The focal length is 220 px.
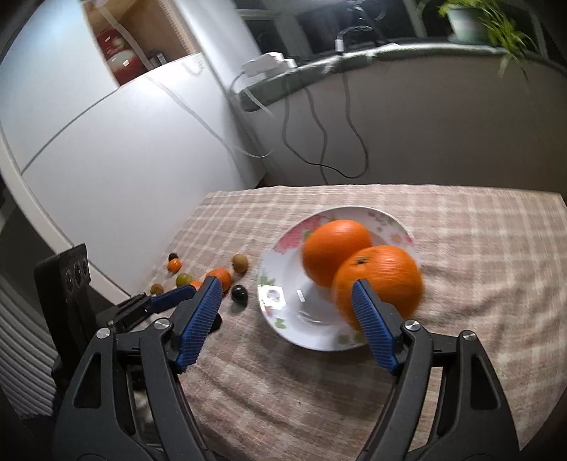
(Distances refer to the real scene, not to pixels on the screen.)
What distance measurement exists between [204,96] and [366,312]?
68.9 cm

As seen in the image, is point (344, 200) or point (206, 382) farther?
point (344, 200)

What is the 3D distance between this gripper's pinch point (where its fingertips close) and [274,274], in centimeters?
12.9

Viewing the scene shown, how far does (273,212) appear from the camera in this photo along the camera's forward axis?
0.39m

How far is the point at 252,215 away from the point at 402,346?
36.6 centimetres

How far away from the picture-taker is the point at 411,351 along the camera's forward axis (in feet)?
0.19

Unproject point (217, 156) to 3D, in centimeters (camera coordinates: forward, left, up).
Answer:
(62.4, 20.6, 20.6)

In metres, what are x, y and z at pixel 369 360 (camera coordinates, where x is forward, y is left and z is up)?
(0.161, -0.078, -0.126)

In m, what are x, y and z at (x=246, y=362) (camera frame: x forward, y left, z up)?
(0.206, 0.043, -0.155)

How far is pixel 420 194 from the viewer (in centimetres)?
27.7

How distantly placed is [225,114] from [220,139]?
0.300ft

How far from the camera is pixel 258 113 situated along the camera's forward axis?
61.7 cm

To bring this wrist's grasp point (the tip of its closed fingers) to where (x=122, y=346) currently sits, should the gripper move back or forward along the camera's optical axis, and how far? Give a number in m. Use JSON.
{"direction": "back", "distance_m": 0.072}

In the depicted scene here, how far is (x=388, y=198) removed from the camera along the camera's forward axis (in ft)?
0.98

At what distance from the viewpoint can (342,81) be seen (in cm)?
43.9

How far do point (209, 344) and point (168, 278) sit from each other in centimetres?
19.7

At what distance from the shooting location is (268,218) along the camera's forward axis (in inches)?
15.05

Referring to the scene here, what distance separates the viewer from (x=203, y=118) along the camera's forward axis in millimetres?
565

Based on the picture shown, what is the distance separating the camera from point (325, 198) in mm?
360

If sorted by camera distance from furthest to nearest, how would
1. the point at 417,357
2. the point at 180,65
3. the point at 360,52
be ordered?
the point at 180,65 → the point at 360,52 → the point at 417,357

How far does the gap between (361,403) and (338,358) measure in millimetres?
53

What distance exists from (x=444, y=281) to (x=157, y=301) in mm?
303

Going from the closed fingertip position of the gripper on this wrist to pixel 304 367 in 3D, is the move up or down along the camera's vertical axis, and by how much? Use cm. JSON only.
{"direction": "down", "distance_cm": 10.3}

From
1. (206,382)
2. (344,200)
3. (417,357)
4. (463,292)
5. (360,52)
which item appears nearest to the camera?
(417,357)

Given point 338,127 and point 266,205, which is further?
point 338,127

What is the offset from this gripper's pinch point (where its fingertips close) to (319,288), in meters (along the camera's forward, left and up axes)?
(0.110, -0.038, -0.037)

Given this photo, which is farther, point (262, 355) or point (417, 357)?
point (262, 355)
